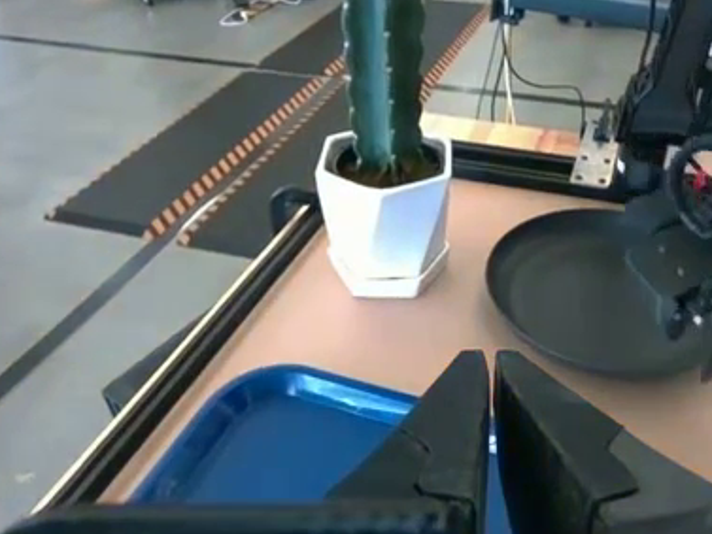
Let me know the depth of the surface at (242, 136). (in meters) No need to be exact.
2.9
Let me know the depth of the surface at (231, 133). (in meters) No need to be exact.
3.0
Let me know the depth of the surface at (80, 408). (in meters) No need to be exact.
1.8
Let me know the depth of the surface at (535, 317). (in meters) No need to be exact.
0.6
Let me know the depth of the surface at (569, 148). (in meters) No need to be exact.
0.9
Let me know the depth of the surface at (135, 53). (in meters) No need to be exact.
3.9
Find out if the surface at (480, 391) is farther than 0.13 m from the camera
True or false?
false
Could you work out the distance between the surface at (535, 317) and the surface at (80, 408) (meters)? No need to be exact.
1.5
